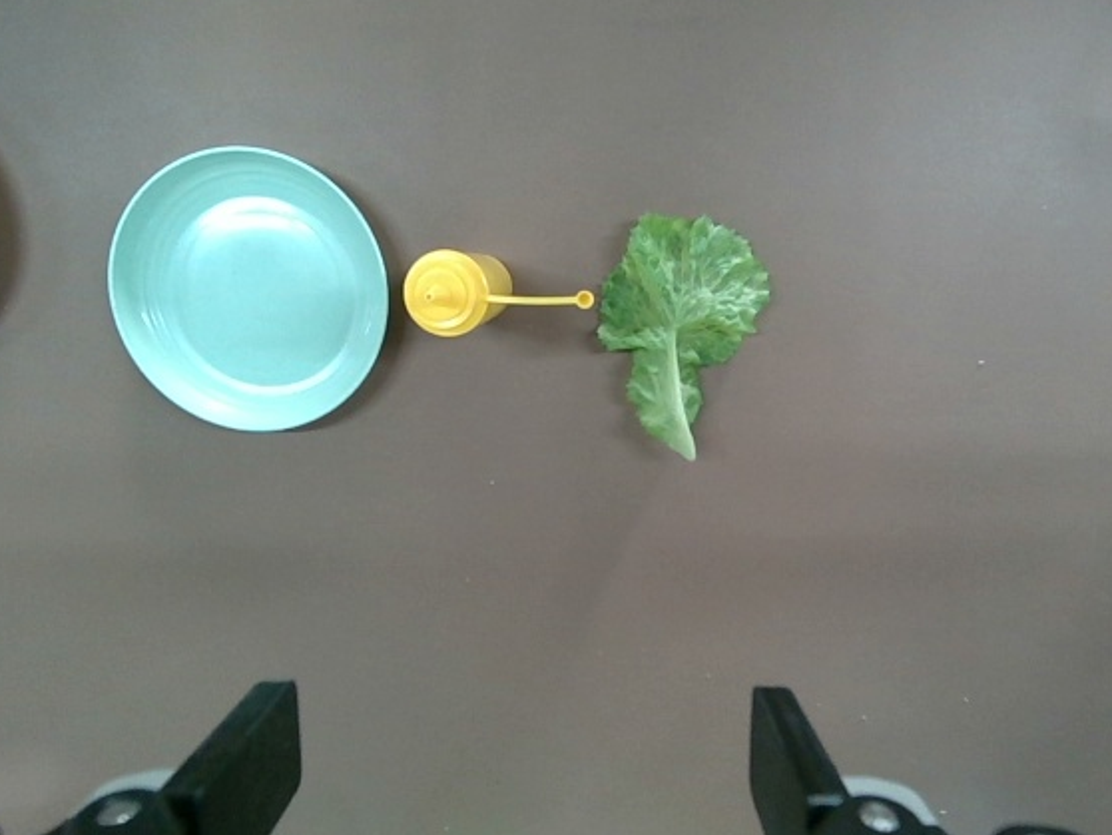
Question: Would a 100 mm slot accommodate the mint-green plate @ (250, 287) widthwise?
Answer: No

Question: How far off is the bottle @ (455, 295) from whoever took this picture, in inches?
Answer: Depth: 16.5 in.

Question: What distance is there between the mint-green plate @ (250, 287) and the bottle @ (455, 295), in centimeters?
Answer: My estimate is 22.6 cm.

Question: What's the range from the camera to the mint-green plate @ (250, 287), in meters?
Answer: Close to 0.561 m.

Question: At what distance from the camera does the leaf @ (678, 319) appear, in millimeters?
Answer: The camera is 549 mm from the leaf @ (678, 319).

